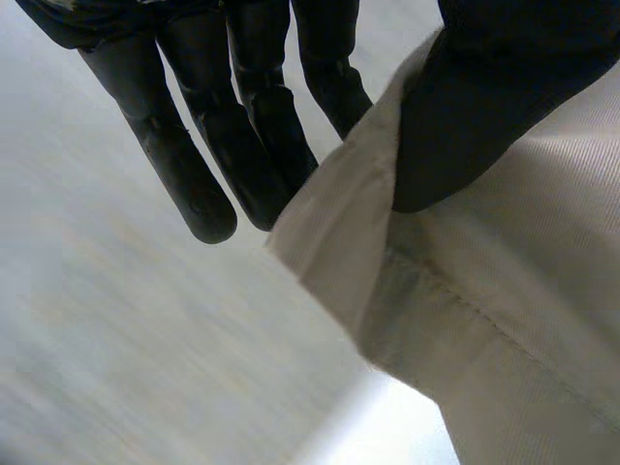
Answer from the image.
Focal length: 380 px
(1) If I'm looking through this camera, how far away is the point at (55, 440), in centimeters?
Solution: 50.5
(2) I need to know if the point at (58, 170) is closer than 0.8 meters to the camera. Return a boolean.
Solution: true
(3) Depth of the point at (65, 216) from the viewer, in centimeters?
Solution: 52.3
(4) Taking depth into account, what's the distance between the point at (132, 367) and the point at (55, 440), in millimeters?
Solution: 130
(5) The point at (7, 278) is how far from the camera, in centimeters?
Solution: 50.5
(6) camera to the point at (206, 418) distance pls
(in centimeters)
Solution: 54.4
